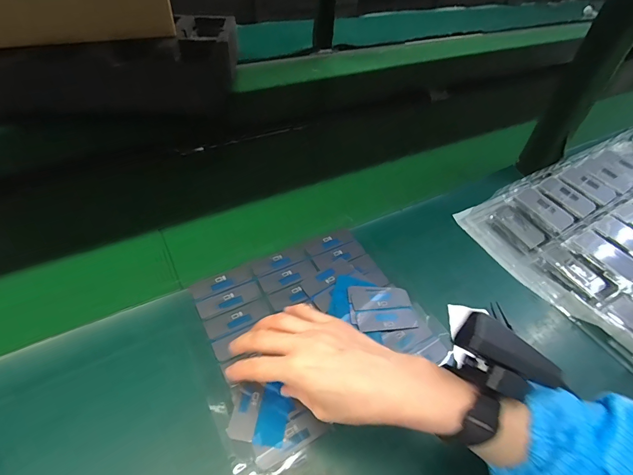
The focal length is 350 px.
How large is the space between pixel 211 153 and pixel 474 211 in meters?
0.586

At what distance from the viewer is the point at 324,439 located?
0.311m

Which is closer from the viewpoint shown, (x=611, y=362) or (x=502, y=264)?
(x=611, y=362)

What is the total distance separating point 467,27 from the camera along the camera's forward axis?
133.8 centimetres

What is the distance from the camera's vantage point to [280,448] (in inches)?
11.98

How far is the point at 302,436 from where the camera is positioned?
1.015 feet

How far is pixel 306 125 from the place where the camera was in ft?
3.428

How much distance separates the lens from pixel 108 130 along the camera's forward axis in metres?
0.717

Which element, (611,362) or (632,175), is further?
(632,175)

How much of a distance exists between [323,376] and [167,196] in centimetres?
66.1

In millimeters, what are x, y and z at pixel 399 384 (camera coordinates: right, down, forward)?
(60, 105, 250)

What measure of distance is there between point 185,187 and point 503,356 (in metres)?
0.737

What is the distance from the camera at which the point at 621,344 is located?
15.67 inches

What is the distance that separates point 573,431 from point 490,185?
43.3cm

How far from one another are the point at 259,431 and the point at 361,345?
129 mm

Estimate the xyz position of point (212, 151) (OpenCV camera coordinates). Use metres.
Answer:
(-0.243, -0.199, 0.816)

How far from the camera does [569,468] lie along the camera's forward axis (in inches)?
8.56

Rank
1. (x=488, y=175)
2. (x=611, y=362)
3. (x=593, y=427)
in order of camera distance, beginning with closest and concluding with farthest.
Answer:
(x=593, y=427), (x=611, y=362), (x=488, y=175)

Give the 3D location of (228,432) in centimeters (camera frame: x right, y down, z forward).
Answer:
(-7.8, 17.3, 31.0)

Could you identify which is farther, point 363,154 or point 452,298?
point 363,154

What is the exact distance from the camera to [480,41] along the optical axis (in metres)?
0.927

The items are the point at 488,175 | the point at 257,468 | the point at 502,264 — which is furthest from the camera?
the point at 488,175

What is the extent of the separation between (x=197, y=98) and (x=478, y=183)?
1.971 feet
